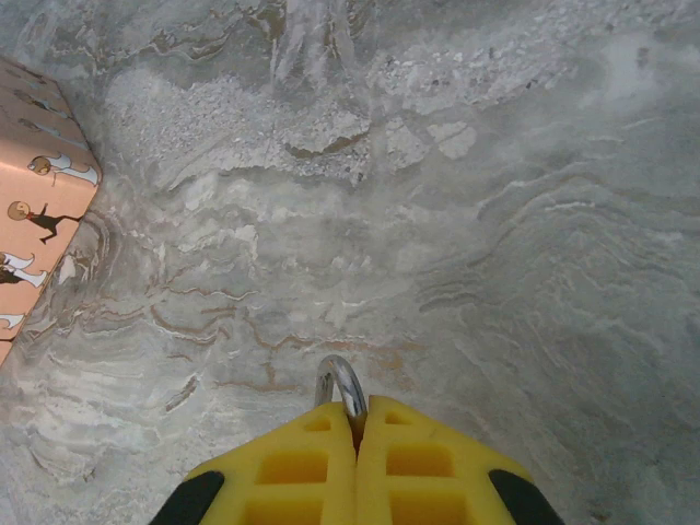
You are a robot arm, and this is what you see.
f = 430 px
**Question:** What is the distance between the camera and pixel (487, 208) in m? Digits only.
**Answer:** 0.118

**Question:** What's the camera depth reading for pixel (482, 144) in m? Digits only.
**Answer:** 0.122

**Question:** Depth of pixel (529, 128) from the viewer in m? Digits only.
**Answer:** 0.115

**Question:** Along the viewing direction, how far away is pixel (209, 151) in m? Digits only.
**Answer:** 0.203

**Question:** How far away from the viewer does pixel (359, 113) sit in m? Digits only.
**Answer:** 0.153

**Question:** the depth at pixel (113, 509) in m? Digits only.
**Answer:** 0.194

